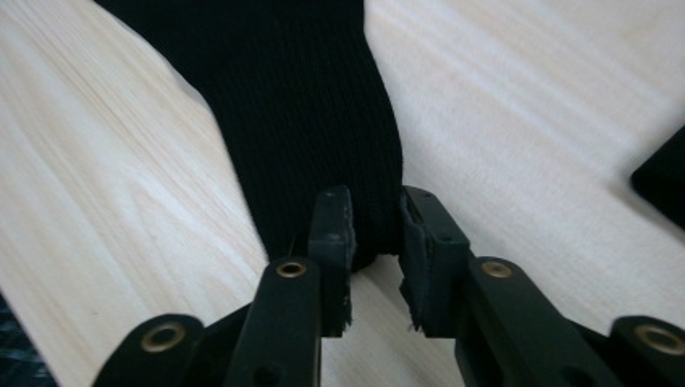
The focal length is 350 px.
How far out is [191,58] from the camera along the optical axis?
0.150 metres

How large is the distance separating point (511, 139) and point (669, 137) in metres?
0.053

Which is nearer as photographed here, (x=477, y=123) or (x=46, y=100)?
(x=477, y=123)

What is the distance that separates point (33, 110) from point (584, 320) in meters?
0.242

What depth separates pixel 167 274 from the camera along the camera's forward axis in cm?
13.5

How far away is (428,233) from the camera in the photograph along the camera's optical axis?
3.03 inches

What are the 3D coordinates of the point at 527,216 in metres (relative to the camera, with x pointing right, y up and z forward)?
(0.065, -0.008, 0.123)

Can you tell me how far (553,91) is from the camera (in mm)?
133

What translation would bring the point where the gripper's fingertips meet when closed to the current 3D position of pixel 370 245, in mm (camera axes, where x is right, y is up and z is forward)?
(-1, -8, -15)

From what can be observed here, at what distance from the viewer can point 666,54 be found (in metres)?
0.131

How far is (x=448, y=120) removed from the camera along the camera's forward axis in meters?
0.136

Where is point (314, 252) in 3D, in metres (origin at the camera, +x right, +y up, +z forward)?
(-0.006, -0.013, 0.076)

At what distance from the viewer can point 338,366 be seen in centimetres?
11.9

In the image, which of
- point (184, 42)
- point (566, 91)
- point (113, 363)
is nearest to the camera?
point (113, 363)

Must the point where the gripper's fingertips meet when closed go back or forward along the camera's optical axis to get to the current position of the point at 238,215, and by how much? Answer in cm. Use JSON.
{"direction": "forward", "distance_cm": 2.5}

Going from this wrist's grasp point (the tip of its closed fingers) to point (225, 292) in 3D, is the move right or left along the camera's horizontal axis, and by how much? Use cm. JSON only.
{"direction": "left", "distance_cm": 5.2}

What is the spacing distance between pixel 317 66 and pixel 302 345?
104 mm

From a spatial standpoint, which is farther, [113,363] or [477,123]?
[477,123]

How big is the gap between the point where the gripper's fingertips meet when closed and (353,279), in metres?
0.027

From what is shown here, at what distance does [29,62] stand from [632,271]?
0.269 meters

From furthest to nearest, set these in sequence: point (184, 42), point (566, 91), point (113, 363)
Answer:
point (184, 42) → point (566, 91) → point (113, 363)

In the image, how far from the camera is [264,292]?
63mm

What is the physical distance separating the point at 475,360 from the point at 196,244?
10.8cm

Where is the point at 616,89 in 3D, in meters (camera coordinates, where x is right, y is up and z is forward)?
(0.103, 0.039, 0.130)

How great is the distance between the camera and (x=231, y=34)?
0.147m

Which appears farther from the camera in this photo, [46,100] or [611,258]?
[46,100]

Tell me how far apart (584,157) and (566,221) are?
0.083ft
